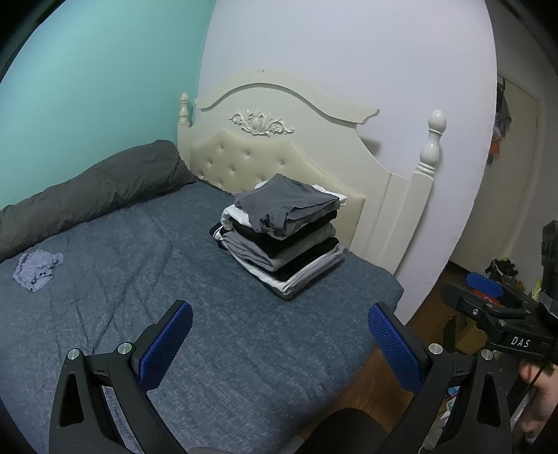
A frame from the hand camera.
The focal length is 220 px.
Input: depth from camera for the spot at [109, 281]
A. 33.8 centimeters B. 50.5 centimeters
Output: B
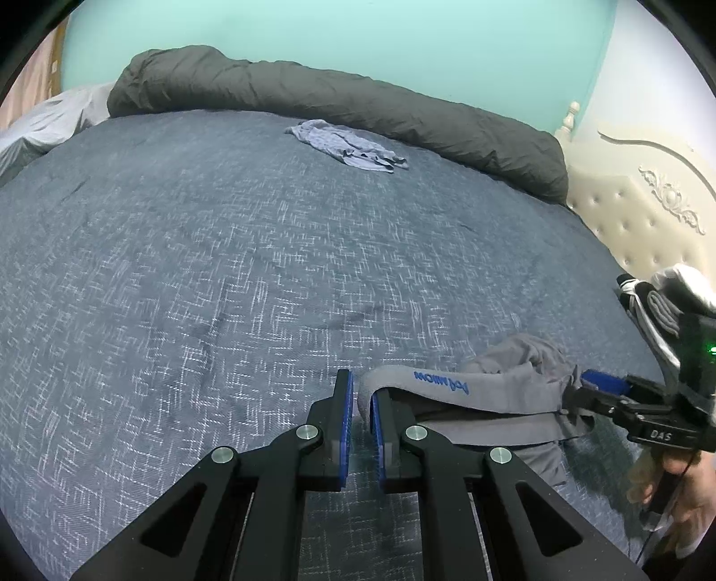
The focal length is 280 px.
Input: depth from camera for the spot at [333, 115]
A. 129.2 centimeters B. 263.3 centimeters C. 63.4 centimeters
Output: C
